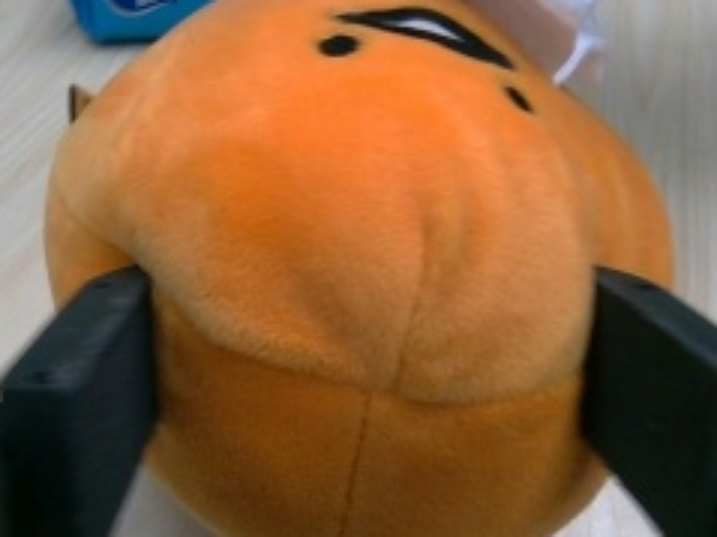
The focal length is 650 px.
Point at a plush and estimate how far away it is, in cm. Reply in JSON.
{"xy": [361, 295], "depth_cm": 7.6}
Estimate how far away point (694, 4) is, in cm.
33.4
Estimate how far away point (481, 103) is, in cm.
8.5
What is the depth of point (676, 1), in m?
0.34
